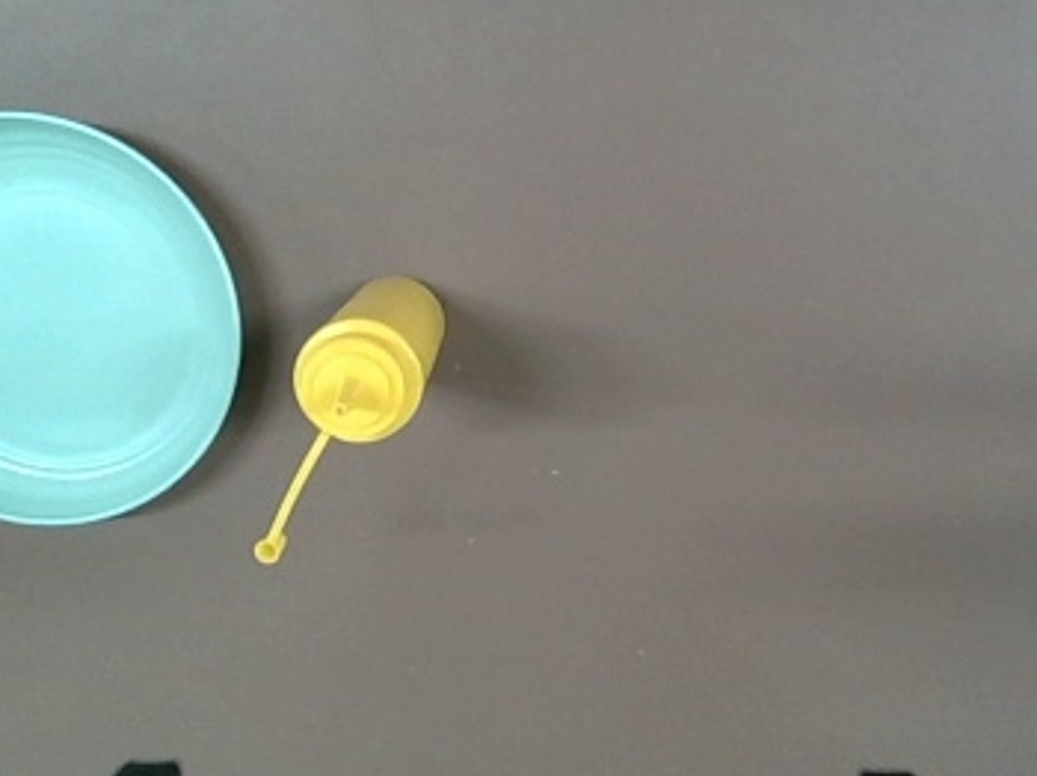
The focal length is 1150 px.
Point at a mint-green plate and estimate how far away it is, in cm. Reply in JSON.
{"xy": [28, 327], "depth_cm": 55.9}
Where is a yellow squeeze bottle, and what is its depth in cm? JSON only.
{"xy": [365, 365], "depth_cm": 41.7}
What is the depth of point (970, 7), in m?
0.534
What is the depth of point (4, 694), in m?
0.611
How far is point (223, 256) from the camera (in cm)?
53.2
